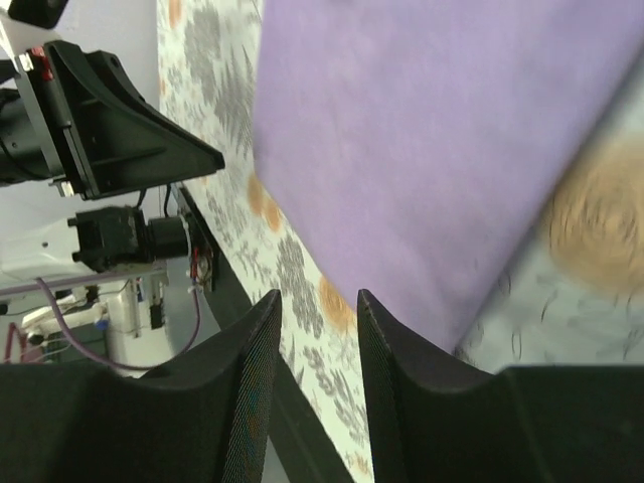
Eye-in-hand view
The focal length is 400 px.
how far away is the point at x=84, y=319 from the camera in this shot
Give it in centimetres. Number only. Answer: 144.7
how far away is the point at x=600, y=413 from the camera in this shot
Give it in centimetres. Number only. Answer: 3.1
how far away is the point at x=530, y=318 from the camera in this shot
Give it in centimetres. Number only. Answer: 14.3
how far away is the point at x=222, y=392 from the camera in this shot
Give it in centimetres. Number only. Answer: 6.3
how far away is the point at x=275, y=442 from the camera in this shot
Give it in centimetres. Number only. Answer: 40.3
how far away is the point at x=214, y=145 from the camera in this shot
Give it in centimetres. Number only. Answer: 44.8
